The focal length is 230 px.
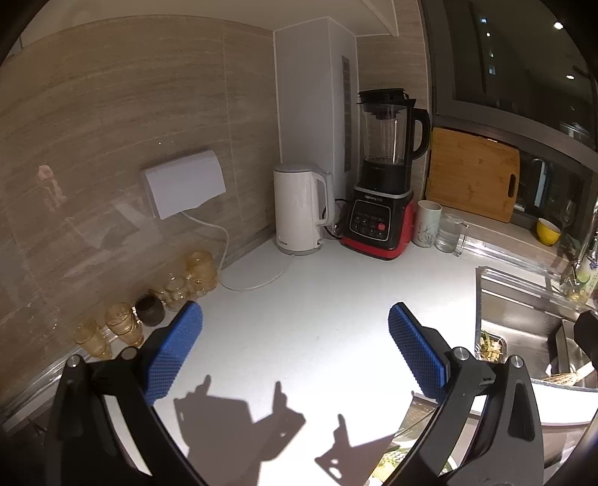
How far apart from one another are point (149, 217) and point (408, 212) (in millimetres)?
684

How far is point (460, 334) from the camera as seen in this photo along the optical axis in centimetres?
37.3

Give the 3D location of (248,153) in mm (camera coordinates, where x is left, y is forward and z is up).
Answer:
(133, 630, 263)

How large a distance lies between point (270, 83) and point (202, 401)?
0.83 metres

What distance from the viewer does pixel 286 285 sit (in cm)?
57.3

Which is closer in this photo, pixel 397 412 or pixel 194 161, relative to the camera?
pixel 397 412

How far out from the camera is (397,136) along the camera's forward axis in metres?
0.52

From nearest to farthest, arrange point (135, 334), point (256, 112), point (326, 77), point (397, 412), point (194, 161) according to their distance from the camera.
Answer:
point (397, 412), point (135, 334), point (194, 161), point (326, 77), point (256, 112)

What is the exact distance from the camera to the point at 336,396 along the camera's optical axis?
0.31 meters

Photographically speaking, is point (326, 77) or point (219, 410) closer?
point (219, 410)

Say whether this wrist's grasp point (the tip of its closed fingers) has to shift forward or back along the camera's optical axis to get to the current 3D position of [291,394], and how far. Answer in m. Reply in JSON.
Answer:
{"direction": "forward", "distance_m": 0.193}

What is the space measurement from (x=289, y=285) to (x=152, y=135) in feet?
1.59

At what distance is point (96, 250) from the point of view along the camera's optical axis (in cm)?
34.9

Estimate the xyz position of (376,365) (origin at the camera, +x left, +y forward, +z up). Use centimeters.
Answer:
(-14.9, 35.5, -22.0)

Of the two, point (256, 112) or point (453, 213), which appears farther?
point (453, 213)

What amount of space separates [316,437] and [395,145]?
2.162ft

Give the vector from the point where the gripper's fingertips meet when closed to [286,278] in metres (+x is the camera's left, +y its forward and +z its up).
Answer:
(0.021, 0.466, -0.055)

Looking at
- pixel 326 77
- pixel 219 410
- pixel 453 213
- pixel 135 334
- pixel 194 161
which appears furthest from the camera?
pixel 453 213

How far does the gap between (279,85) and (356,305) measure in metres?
0.69

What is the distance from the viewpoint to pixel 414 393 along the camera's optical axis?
0.29 m

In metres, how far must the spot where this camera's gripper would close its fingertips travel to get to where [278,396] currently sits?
0.29

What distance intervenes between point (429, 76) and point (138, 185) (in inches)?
35.39

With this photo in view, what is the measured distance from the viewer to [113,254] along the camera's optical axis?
15.18 inches

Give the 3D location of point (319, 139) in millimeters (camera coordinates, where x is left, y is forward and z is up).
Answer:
(-76, 633, 309)

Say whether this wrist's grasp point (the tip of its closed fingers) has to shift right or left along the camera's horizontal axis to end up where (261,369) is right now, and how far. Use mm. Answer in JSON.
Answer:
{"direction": "left", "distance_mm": 59}

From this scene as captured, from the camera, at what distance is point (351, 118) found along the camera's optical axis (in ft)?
2.17

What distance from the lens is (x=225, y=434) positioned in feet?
0.84
